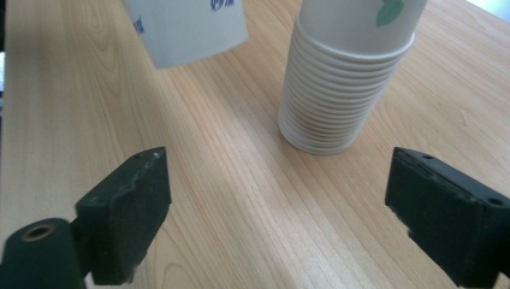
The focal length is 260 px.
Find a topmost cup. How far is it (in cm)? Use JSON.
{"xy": [363, 27], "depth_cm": 13.1}
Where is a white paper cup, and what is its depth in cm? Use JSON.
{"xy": [188, 29], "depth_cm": 12.2}
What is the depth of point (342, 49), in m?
0.142
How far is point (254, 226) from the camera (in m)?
0.186
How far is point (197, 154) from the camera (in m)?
0.219
